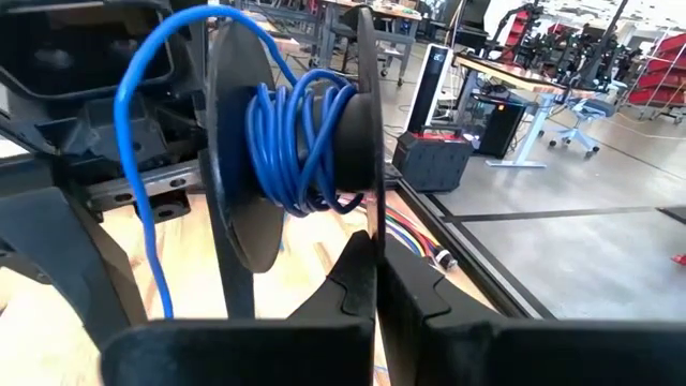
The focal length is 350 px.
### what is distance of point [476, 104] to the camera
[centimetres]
331.6 cm

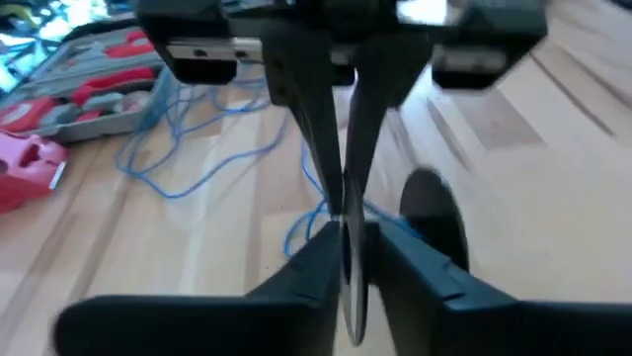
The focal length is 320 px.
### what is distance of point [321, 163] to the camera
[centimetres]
16.2 cm

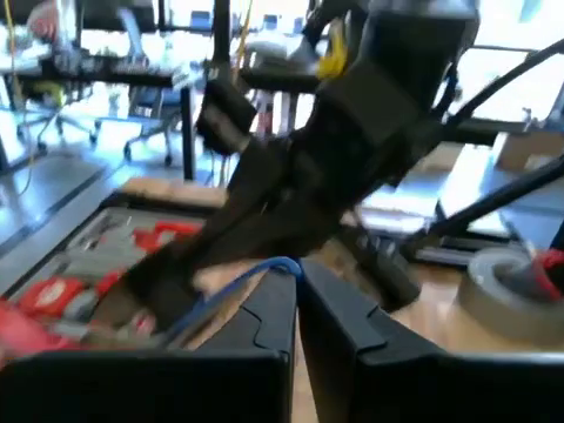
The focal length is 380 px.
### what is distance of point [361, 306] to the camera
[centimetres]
7.6 cm

